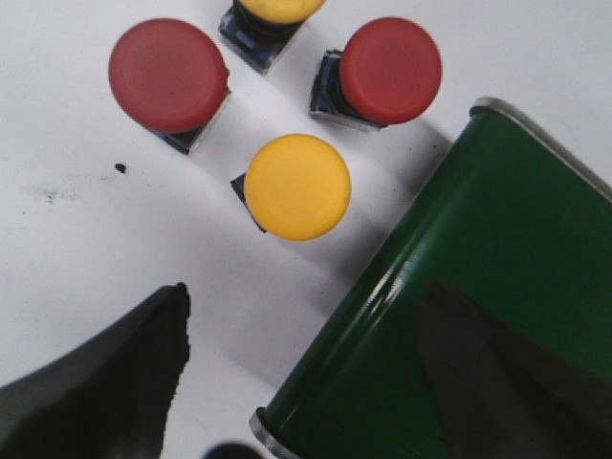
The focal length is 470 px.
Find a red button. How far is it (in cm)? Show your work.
Position in the image: (166, 67)
Edge pixels: (137, 121), (198, 29)
Apparent size = √((198 − 137)² + (121 − 29)²) = 110 px
Real size ≈ 3.7 cm
Depth = focal length × real size / apparent size = 470 × 3.7 / 110 = 15.8 cm
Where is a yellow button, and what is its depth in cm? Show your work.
Position in the image: (298, 179)
Edge pixels: (245, 186), (350, 186)
Apparent size = 350 − 245 = 105 px
Real size ≈ 3.8 cm
Depth = focal length × real size / apparent size = 470 × 3.8 / 105 = 17.0 cm
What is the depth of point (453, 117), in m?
0.26
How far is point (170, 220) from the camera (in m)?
0.23
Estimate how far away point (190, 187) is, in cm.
23.3
